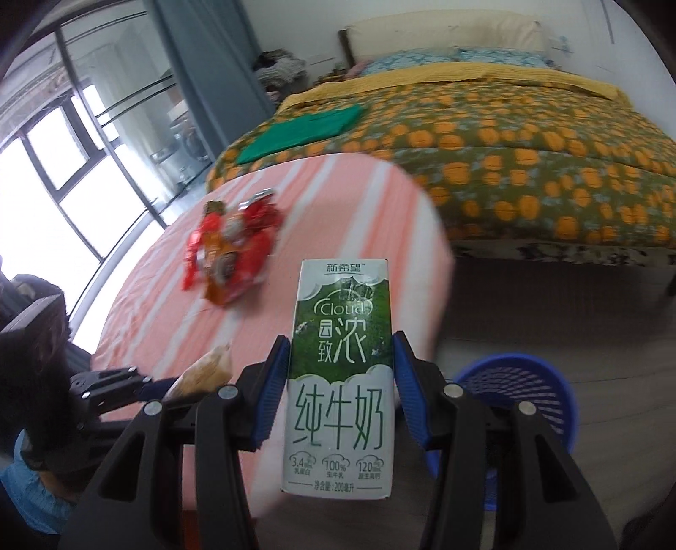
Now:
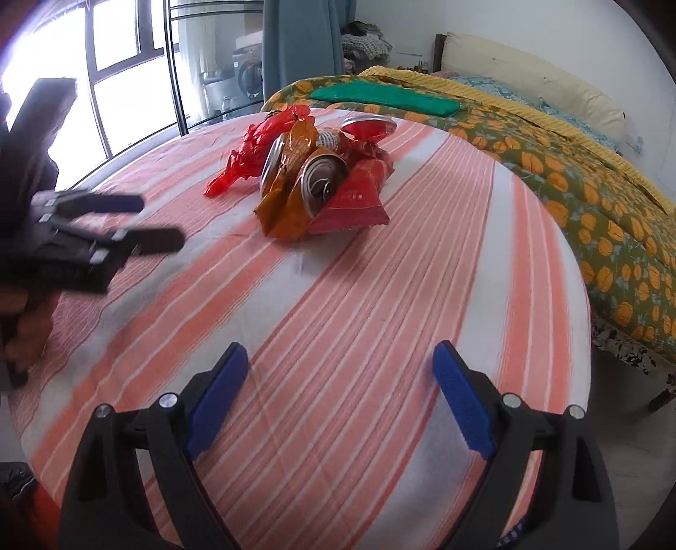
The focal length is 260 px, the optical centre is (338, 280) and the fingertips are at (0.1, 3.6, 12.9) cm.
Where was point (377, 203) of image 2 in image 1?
[260, 268]
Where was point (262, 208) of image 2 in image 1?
[206, 294]
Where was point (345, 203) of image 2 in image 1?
[239, 279]
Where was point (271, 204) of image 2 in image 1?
[209, 291]
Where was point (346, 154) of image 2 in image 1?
[243, 238]
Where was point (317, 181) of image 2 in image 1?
[227, 267]
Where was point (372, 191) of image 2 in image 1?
[257, 261]
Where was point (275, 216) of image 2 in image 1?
[214, 296]
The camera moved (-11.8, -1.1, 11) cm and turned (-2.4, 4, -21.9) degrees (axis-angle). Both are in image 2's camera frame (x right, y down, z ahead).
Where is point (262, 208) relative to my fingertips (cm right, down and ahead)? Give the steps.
Same point in image 1: (206, 294)
Lens distortion: too large to triangulate
Depth ≈ 15.0 cm
Right of the camera ≈ -4.7 cm
Down from the camera ≈ -4.4 cm
Offset = (right, down, depth) − fingertips = (-4.7, -4.4, 15.0) − (0.1, 3.6, 12.9) = (-4.8, -8.0, 2.1) cm
Between the fingers? no
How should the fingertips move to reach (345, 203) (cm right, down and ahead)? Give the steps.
Same point in image 1: (239, 279)
Lens distortion: too large to triangulate
Depth ≈ 14.1 cm
Right of the camera = (x − centre x) × depth ÷ focal length = (345 − 338) × 14.1 ÷ 260 = 0.4 cm
Down from the camera = (y − centre y) × depth ÷ focal length = (203 − 280) × 14.1 ÷ 260 = -4.2 cm
Offset = (right, down, depth) − fingertips = (0.4, -4.2, 14.1) − (0.1, 3.6, 12.9) = (0.3, -7.8, 1.2) cm
Between the fingers? no
